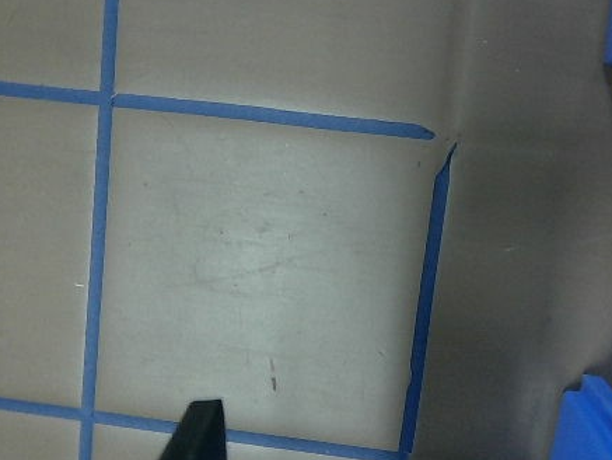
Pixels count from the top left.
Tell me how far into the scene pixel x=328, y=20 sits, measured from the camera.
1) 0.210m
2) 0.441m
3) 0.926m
2

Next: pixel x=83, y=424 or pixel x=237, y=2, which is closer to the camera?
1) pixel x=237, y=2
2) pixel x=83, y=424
1

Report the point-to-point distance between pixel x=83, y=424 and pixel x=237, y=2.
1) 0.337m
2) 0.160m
1

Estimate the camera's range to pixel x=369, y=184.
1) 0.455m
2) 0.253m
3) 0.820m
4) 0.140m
1

